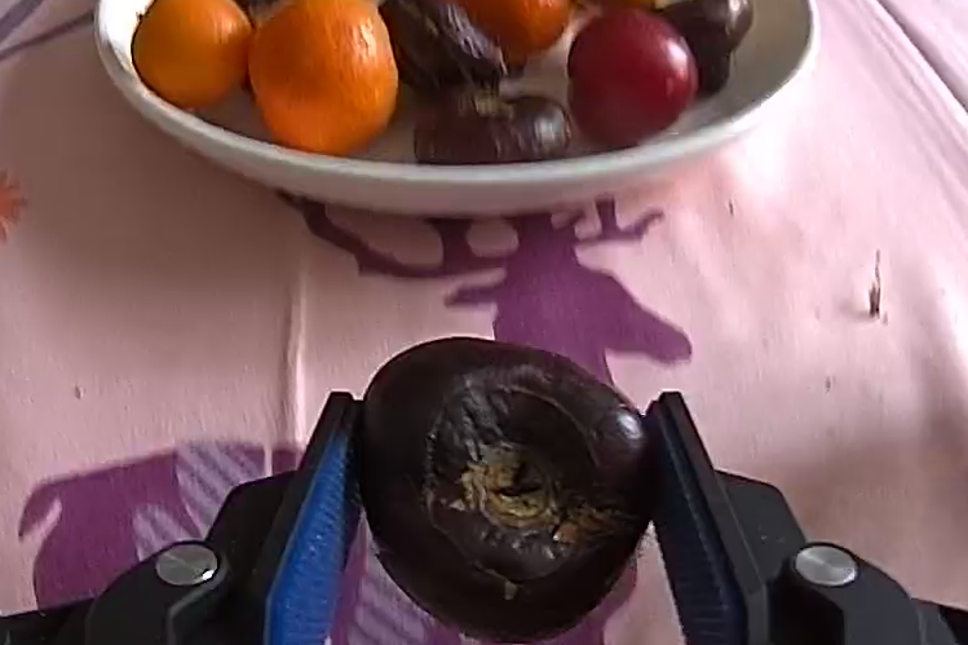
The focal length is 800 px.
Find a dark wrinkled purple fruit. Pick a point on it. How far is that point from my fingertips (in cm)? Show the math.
Where the fingertips would meet: pixel (501, 427), depth ≈ 13.1 cm
Dark wrinkled purple fruit: pixel (505, 487), depth ≈ 10.0 cm
Forward = object depth - fingertip depth = 10.0 - 13.1 = -3.1 cm
Right of the fingertips ≈ 0.1 cm
Down from the fingertips ≈ 0.0 cm
Distance = sqrt(forward^2 + right^2 + down^2) = sqrt((-3.1)^2 + 0.1^2 + 0.0^2) = 3.1 cm
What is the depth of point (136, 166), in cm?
23.1
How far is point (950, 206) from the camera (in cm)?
23.9
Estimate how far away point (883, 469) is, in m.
0.169
